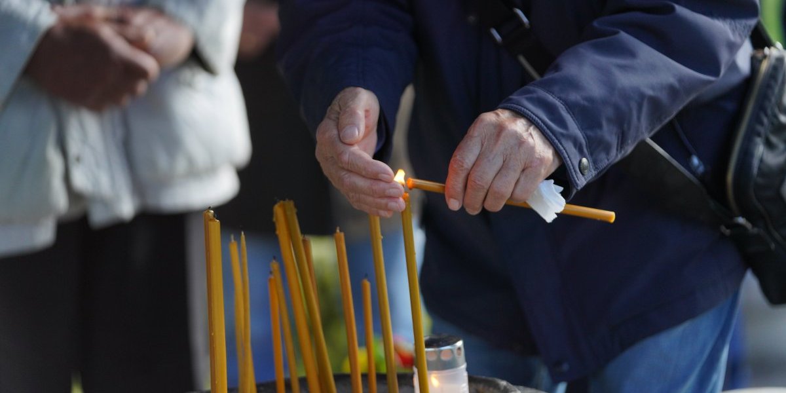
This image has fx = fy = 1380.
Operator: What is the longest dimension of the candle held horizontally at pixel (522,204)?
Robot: roughly 0.22 m
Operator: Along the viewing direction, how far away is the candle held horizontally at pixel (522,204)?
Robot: roughly 1.46 m
